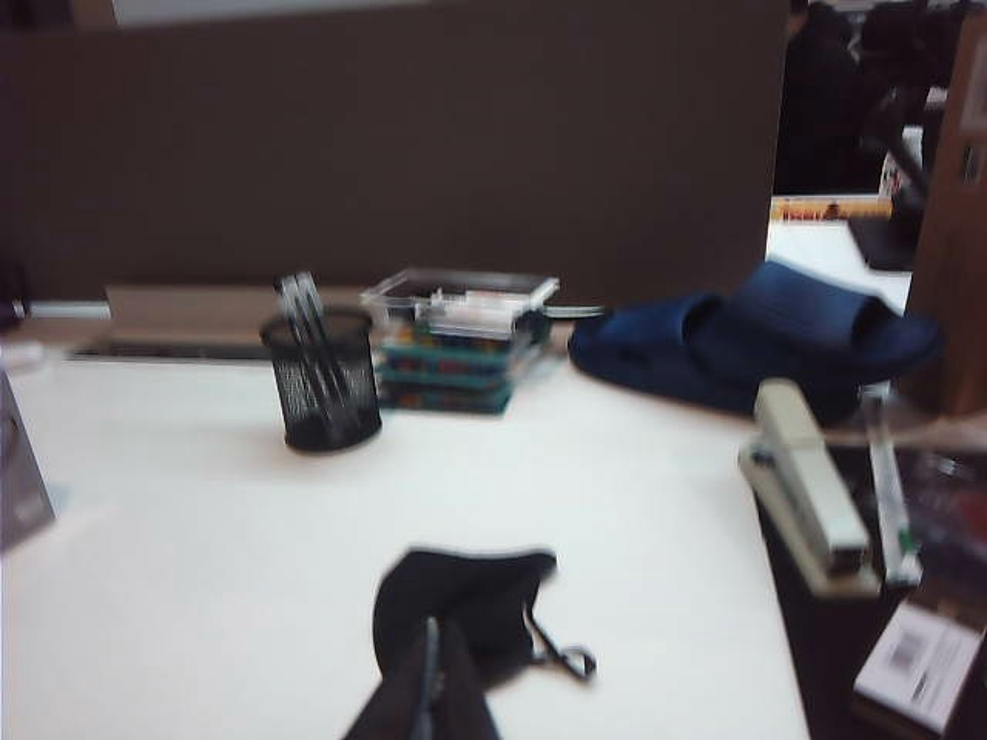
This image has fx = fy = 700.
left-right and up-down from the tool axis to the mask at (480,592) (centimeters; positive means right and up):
(-0.9, -25.1)
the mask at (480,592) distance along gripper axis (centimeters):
22.4
